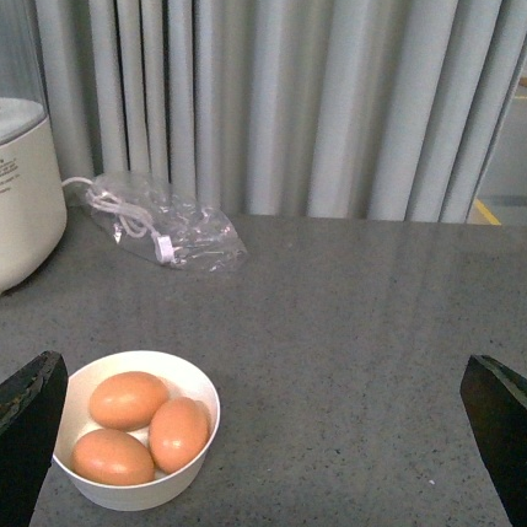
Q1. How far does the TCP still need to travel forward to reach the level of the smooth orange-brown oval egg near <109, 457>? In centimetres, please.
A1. 12.7 centimetres along the approach axis.

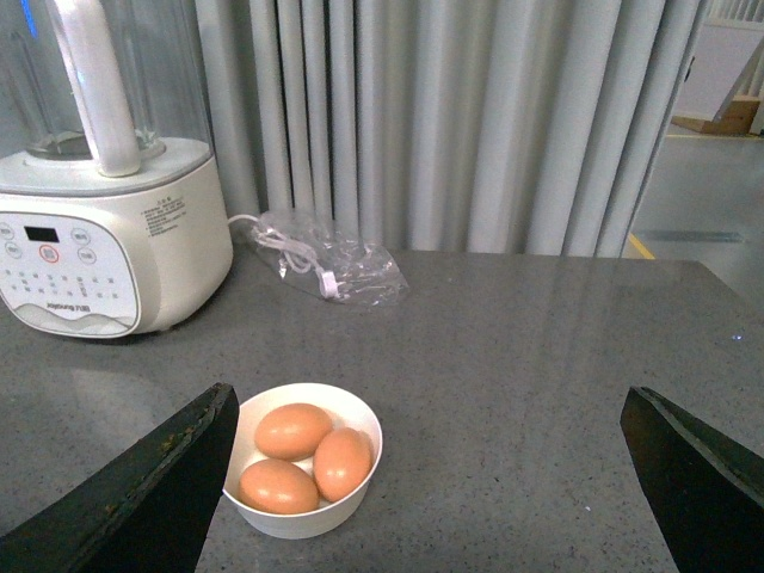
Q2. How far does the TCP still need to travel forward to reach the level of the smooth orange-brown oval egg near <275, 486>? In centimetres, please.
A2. 12.8 centimetres along the approach axis.

